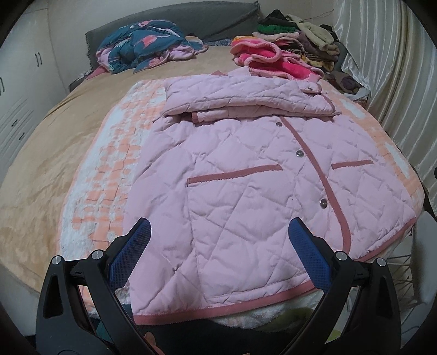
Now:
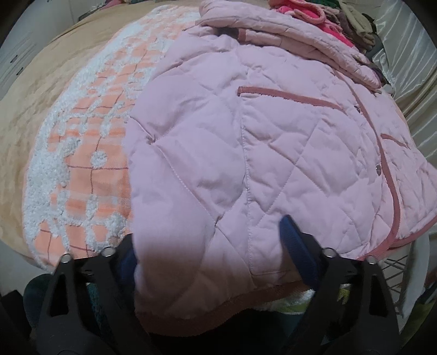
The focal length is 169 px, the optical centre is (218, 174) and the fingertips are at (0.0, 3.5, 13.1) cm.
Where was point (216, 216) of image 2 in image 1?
[176, 265]
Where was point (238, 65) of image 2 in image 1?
[188, 158]
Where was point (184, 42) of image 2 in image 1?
[151, 143]
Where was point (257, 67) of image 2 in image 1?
[203, 154]
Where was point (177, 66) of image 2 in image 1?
[148, 167]
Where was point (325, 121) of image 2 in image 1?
[252, 187]
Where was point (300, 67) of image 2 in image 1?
[242, 136]
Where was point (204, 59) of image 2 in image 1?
[165, 157]
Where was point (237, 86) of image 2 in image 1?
[186, 179]
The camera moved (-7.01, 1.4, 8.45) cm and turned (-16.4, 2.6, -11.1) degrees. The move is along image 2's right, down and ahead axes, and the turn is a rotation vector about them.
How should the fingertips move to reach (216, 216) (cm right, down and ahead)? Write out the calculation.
In image 1: (176, 265)
Lens distortion: too large to triangulate
Depth ≈ 10.7 cm
Right of the camera = (x - centre x) * depth / focal length = (216 - 218) * 10.7 / 169 = -0.1 cm
Down from the camera = (y - centre y) * depth / focal length = (216 - 174) * 10.7 / 169 = 2.7 cm
From the fingertips = (right, down, depth) - fingertips = (-0.1, 2.7, 10.7) - (0.0, 3.5, 13.1) = (-0.1, -0.8, -2.4) cm
Between the fingers? maybe
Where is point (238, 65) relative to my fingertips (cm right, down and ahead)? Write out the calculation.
In image 1: (188, 158)
Lens distortion: noticeable, but triangulation still works here
Corrected for the turn = (188, 158) rotated by (16.4, -2.6, 11.1) degrees = (186, 99)
Shift in x = 186 - 238 = -52 px
Pixels from centre = 186 - 218 = -32 px
Depth = (focal length * move right - pixels from centre * move ahead) / shift = (169 * (-7.01) - (-32) * 8.45) / (-52) = (-1184.69 - (-270.4)) / (-52) = -914.29 / (-52) = 17.6 cm
Right of the camera ≈ 2.5 cm
Down from the camera ≈ -13.4 cm
From the fingertips = (right, down, depth) - fingertips = (2.5, -13.4, 17.6) - (0.0, 3.5, 13.1) = (2.5, -16.9, 4.5) cm
Between the fingers? no
